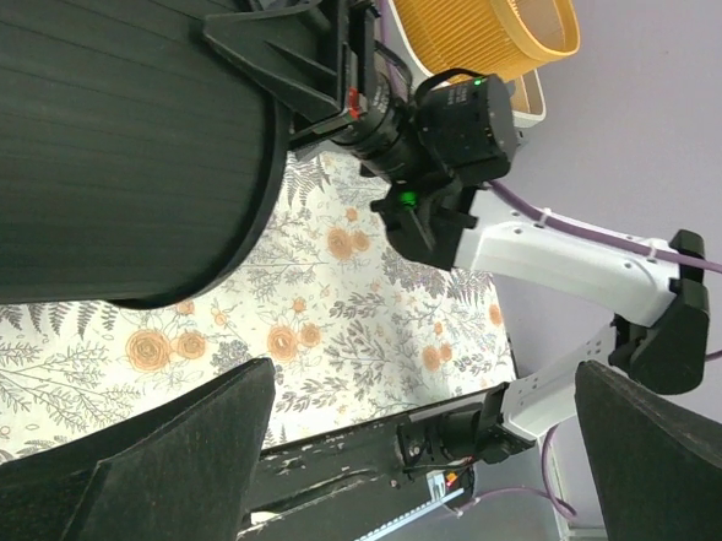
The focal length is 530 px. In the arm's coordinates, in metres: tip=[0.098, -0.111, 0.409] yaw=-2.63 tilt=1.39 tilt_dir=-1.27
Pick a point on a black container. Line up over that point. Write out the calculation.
Black container: at (99, 141)
Spot straight below the gripper: (31, 468)
Error right in the image ≈ -0.072 m (measured in the arm's xy plane; from this camera angle, the point appears right of the landing spot)
Error up in the image ≈ 0.101 m
Image right, in the arm's axes = (cos(yaw), sin(yaw)) = (cos(-2.63), sin(-2.63)) = (-0.872, -0.490)
Image up, in the arm's axes = (-sin(yaw), cos(yaw)) = (0.490, -0.872)
Move = error right × image right + error up × image up = -0.072 × (-0.872, -0.490) + 0.101 × (0.490, -0.872) = (0.112, -0.053) m
Target = tip + move = (0.098, -0.111) + (0.112, -0.053) = (0.210, -0.164) m
Distance to move = √(0.112² + (-0.053)²) = 0.124 m
Lined up to begin with (within 0.02 m)? 0.124 ≥ 0.02, so no
